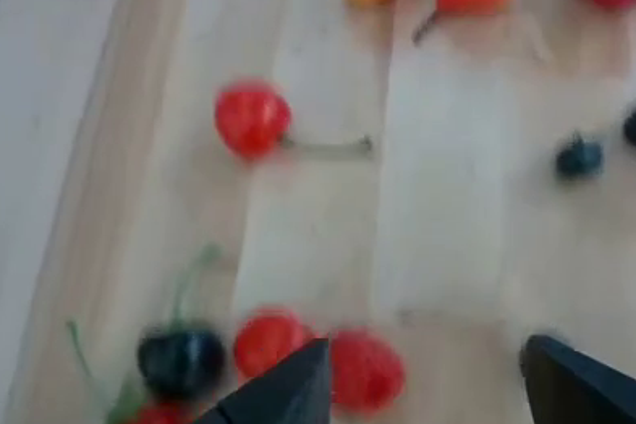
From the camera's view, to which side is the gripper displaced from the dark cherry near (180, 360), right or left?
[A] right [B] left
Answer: A
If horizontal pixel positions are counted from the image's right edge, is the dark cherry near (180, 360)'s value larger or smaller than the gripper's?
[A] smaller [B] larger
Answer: B
